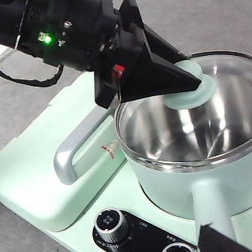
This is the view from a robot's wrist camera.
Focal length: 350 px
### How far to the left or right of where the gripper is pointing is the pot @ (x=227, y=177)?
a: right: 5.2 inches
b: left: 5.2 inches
a

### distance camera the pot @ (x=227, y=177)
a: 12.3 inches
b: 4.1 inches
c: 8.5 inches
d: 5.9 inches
a

